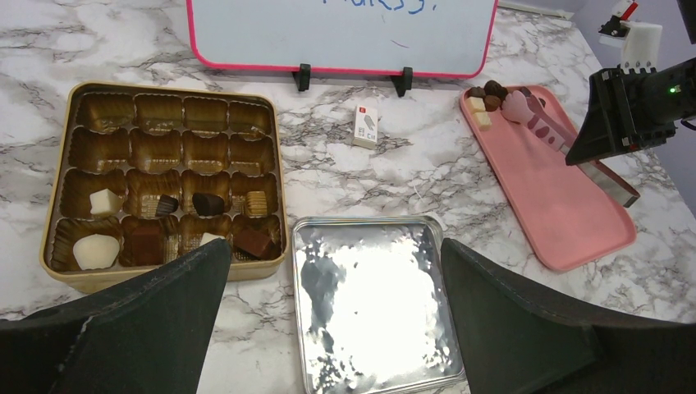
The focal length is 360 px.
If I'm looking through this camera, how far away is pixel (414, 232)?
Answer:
43.2 centimeters
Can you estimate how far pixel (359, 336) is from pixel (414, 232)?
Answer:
14.2 centimeters
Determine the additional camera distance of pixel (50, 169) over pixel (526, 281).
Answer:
23.3 centimeters
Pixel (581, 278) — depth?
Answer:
49.2 centimeters
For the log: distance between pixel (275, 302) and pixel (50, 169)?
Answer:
24.6 centimeters
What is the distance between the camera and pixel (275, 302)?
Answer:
34.7 centimeters
